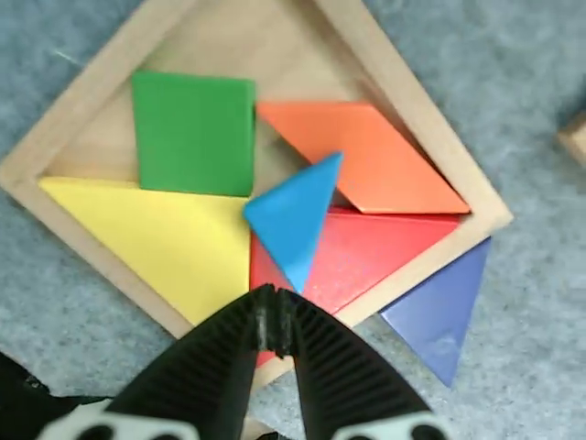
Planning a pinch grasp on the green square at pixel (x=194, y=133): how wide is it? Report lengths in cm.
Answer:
3.6
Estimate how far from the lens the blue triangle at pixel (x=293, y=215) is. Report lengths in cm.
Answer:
12.4
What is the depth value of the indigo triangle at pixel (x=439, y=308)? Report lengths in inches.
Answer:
5.8
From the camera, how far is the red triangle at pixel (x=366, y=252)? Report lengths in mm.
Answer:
138
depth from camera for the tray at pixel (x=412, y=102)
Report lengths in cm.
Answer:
12.2
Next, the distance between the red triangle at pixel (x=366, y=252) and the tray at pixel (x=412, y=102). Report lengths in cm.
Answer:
4.9
